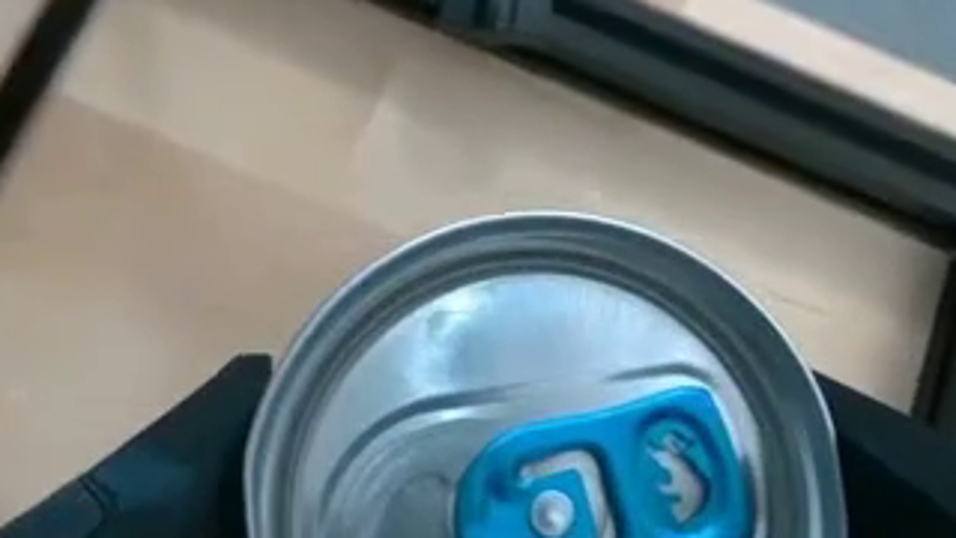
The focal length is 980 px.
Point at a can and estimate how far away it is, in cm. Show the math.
Position in the image: (548, 521)
Endpoints: (246, 499), (840, 499)
Size in the image = 840 - 246 = 594 px
Real size ≈ 5.0 cm
Depth = focal length · real size / size in the image = 980 · 5.0 / 594 = 8.2 cm
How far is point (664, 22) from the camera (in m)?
0.23
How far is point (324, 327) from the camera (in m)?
0.08
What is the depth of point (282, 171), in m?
0.23
